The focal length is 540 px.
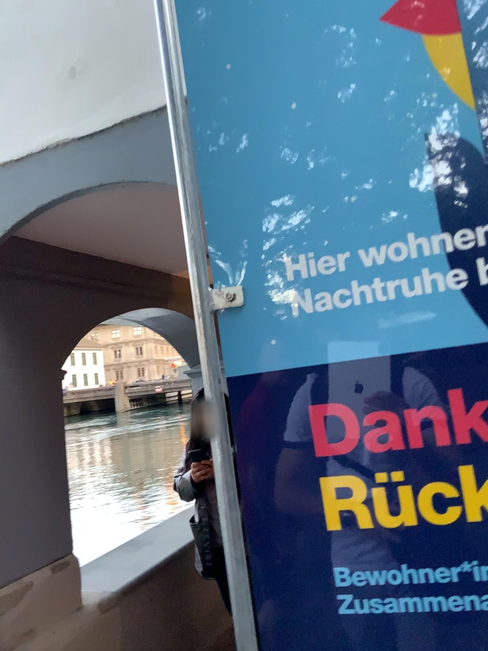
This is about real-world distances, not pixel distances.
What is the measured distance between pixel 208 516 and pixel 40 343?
1.08 meters

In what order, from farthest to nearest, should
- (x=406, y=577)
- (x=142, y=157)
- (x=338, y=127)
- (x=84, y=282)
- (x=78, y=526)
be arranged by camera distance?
(x=78, y=526)
(x=84, y=282)
(x=142, y=157)
(x=338, y=127)
(x=406, y=577)

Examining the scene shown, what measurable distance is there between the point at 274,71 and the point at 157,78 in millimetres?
960

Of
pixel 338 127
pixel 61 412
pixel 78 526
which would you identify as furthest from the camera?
pixel 78 526

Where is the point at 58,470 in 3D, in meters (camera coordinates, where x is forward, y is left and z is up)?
(2.17, 0.74, -0.61)

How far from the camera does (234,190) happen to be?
31.1 inches

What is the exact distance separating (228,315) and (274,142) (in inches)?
10.1

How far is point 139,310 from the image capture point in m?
2.80

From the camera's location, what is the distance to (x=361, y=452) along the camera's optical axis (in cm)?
72

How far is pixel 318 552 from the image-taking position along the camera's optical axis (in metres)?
0.73

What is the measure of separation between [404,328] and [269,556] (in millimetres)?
362

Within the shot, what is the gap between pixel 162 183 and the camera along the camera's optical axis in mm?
1654

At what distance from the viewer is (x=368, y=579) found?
2.33ft

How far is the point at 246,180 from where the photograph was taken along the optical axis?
787 mm

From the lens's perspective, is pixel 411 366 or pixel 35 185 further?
pixel 35 185

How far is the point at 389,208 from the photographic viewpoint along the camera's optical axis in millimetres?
732

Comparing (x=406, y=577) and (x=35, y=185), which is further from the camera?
(x=35, y=185)

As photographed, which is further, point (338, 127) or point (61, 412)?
point (61, 412)

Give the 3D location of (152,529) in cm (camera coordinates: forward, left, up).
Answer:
(299, 50, -116)

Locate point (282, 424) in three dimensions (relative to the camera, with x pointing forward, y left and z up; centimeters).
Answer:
(75, -5, -15)

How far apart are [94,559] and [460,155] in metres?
2.55

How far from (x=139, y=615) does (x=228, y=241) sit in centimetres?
218

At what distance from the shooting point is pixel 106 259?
8.58ft
